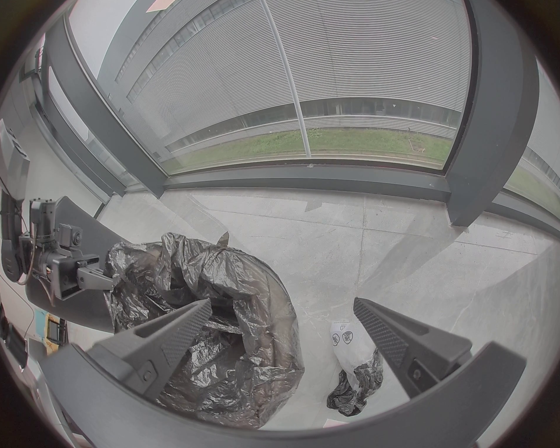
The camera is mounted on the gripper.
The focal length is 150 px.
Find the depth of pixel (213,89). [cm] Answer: Roughly 34.9 centimetres.
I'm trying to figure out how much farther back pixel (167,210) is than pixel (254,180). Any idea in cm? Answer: Roughly 18.3 centimetres.
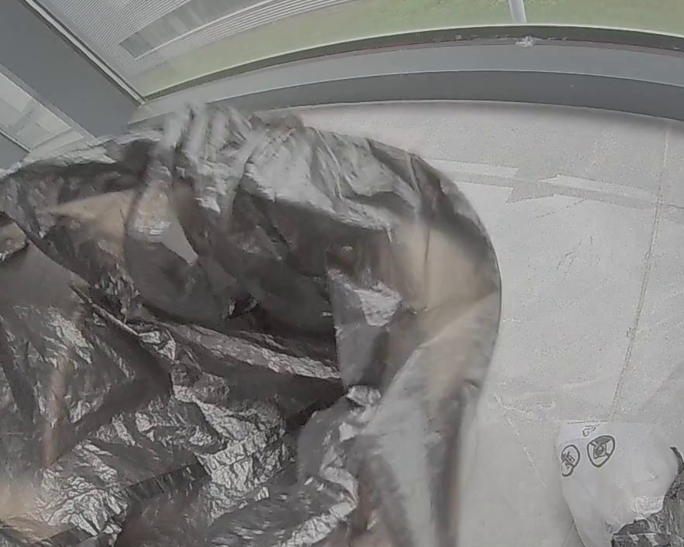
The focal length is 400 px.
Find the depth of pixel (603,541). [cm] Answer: Roughly 18.0 centimetres.
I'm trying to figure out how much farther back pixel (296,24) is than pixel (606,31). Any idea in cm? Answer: Roughly 23.5 centimetres.
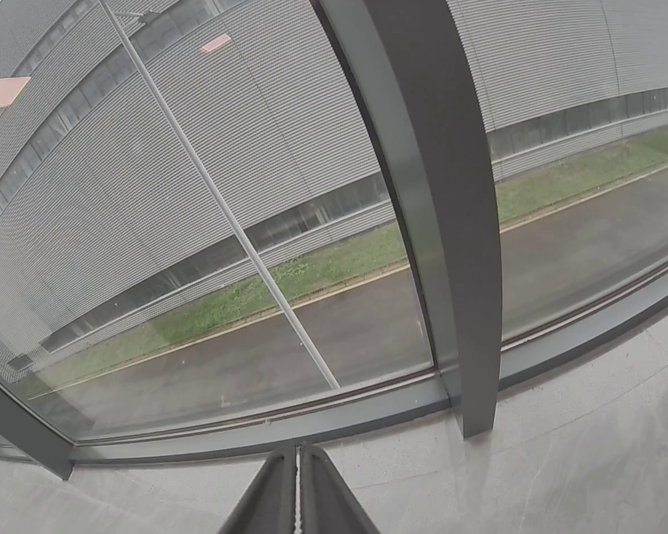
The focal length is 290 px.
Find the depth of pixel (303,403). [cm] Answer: Roughly 65.6 centimetres.
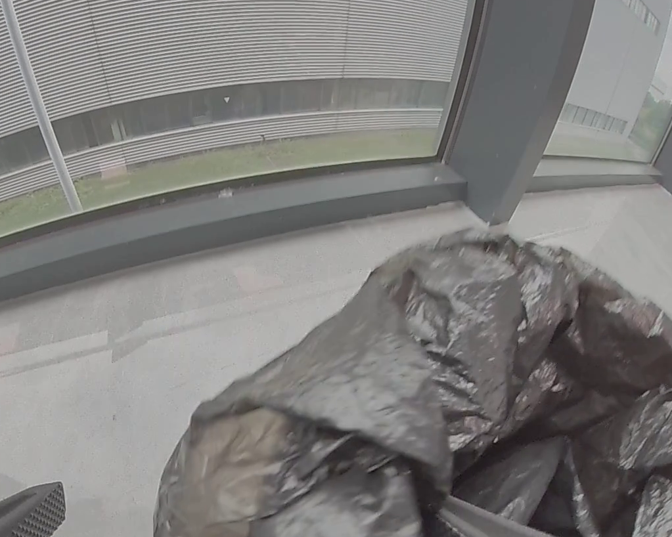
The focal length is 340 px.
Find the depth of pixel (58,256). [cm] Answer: Roughly 34.3 centimetres.
